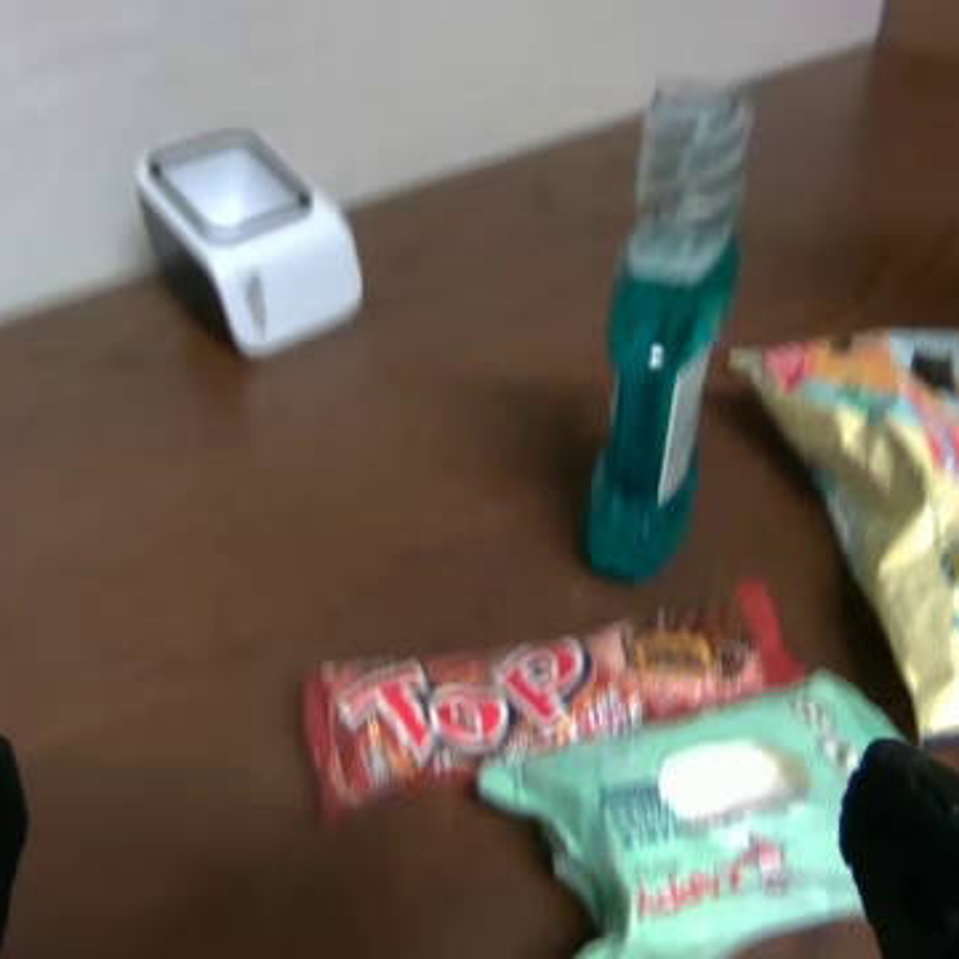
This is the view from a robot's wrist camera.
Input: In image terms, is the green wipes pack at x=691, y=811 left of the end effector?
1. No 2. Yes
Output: 1
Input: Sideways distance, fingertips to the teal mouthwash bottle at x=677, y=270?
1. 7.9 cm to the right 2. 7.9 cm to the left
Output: 1
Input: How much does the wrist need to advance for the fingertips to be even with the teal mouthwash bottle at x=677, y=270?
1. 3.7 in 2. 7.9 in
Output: 2
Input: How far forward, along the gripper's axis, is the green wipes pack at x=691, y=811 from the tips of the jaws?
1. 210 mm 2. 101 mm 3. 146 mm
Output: 2
